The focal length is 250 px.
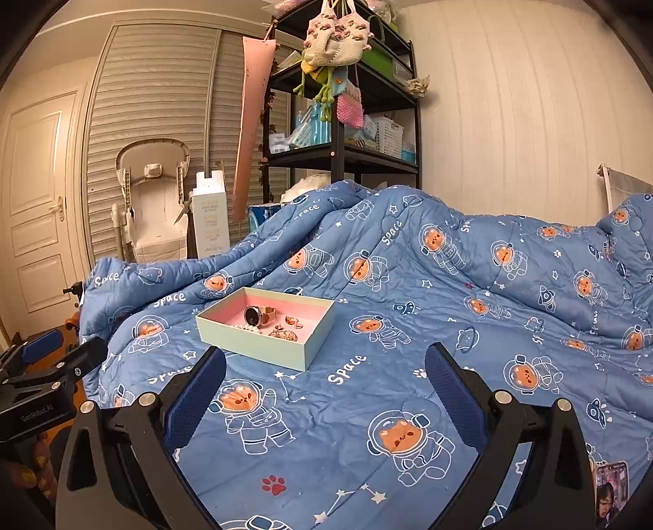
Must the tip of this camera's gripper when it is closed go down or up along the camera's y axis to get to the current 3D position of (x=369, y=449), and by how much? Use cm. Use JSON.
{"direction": "down", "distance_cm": 14.1}

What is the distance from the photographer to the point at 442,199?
134.0 centimetres

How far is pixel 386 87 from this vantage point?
3.328ft

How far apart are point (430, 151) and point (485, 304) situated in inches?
46.59

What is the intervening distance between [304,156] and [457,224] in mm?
667

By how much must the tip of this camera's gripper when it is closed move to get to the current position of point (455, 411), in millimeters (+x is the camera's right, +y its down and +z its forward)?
(47, 15, -55)

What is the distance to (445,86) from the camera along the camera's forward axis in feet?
3.503

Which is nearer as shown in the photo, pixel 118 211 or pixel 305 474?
pixel 305 474

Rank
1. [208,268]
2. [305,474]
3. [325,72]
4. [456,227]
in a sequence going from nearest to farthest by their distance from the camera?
1. [305,474]
2. [208,268]
3. [456,227]
4. [325,72]

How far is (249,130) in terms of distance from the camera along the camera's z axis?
2.965ft

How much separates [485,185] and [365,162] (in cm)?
71.1

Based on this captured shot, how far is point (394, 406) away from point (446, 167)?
1421 millimetres

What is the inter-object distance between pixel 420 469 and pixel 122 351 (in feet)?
1.580

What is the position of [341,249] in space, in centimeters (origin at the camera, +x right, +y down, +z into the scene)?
(3.5, -5.7, 56.9)

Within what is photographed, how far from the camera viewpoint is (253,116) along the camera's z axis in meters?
0.903

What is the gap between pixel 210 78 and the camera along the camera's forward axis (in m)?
1.233

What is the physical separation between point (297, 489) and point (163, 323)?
1.248 ft

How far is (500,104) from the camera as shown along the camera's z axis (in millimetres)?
885

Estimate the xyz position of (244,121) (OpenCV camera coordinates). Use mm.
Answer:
(-336, -627, 846)

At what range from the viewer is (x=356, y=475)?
0.176 meters

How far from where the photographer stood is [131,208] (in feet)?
3.446

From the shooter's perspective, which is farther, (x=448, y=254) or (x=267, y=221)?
(x=267, y=221)

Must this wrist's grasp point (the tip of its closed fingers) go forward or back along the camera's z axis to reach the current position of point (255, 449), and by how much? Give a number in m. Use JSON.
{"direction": "forward", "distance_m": 0.069}

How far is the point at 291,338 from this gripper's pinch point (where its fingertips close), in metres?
0.293

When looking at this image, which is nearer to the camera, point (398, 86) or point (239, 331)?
point (239, 331)

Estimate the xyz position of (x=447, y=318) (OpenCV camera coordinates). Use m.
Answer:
(0.245, 0.089, 0.462)

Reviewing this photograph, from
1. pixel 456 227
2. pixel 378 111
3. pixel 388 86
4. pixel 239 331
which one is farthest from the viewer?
pixel 378 111
